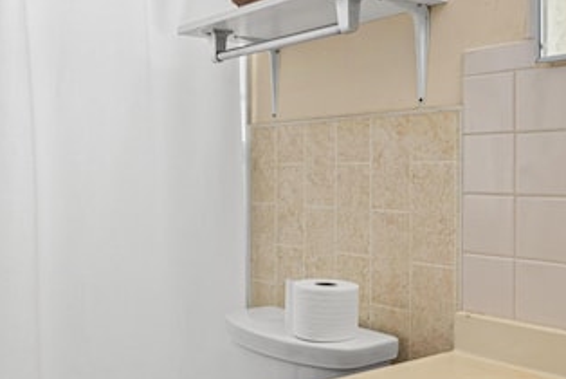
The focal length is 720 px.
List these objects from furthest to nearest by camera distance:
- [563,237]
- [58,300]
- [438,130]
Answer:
[58,300] → [438,130] → [563,237]

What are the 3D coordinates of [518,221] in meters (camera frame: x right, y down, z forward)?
(0.40, 0.05, 1.21)

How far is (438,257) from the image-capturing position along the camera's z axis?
4.45ft

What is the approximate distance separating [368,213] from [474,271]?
0.98 feet

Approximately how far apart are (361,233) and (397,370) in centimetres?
42

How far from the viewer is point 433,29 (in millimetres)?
1377

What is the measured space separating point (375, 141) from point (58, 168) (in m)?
0.70

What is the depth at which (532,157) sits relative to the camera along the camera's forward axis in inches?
46.7

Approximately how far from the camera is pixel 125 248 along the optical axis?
1.68 m

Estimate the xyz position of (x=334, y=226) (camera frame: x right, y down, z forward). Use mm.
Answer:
(115, 83, 1592)

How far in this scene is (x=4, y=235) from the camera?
1.52m

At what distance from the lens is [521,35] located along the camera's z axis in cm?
121

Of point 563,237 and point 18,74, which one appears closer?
point 563,237

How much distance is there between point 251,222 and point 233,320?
378 mm

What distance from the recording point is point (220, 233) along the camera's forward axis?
1820 millimetres

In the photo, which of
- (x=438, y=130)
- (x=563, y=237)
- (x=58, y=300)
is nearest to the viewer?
(x=563, y=237)

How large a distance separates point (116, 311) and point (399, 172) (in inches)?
28.8

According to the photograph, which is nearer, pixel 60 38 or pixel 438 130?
pixel 438 130

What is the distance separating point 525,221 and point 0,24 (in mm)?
1119

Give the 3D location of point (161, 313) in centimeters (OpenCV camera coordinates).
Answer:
(-29, 30, 172)

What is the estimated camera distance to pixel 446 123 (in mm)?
1342

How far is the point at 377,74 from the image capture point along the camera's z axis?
150cm

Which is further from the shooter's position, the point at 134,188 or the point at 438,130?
the point at 134,188
